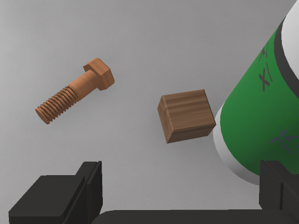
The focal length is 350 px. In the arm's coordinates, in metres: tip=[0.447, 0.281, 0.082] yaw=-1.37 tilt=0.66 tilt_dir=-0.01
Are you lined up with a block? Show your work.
Block: at (185, 115)
Where the gripper would land if lowered vertically: (167, 198)
Error right in the picture ≈ 0.008 m
Error up in the picture ≈ 0.042 m
Picture right, in the arm's axes = (cos(yaw), sin(yaw)) = (cos(-1.37), sin(-1.37)) = (0.199, -0.980)
Picture up, in the arm's axes = (-sin(yaw), cos(yaw)) = (0.980, 0.199)
Move = error right × picture right + error up × picture up = 0.008 × (0.199, -0.980) + 0.042 × (0.980, 0.199) = (0.043, 0.001) m
Goal = tip + move = (0.447, 0.281) + (0.043, 0.001) = (0.490, 0.282) m
Distance to move = √(0.043² + 0.001²) = 0.043 m
Lined up (within 0.02 m)? 0.043 ≥ 0.02, so no
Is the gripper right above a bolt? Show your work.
Bolt: at (77, 90)
Where the gripper would land if lowered vertically: (167, 198)
Error right in the picture ≈ -0.056 m
Error up in the picture ≈ 0.056 m
Picture right, in the arm's axes = (cos(yaw), sin(yaw)) = (cos(-1.37), sin(-1.37)) = (0.199, -0.980)
Picture up, in the arm's axes = (-sin(yaw), cos(yaw)) = (0.980, 0.199)
Move = error right × picture right + error up × picture up = -0.056 × (0.199, -0.980) + 0.056 × (0.980, 0.199) = (0.044, 0.066) m
Goal = tip + move = (0.447, 0.281) + (0.044, 0.066) = (0.491, 0.347) m
Distance to move = √(0.044² + 0.066²) = 0.079 m
Lined up (within 0.02 m)? 0.079 ≥ 0.02, so no
